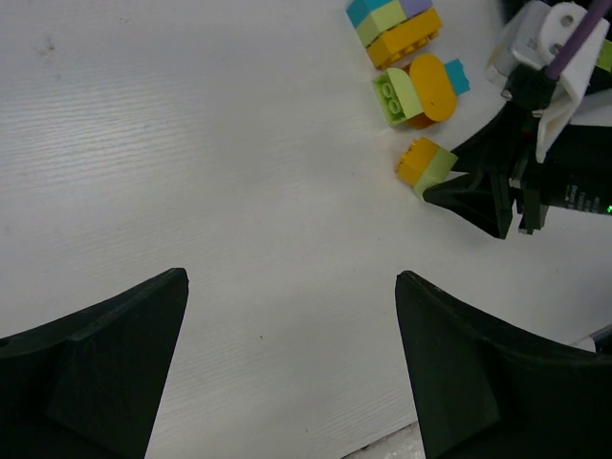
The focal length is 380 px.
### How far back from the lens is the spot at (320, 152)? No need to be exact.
0.34m.

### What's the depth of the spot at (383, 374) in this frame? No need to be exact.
0.37m.

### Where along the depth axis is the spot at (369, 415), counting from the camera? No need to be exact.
0.36m.

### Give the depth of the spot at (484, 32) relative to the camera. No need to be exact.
0.39m.

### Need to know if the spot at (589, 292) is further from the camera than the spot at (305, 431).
Yes.

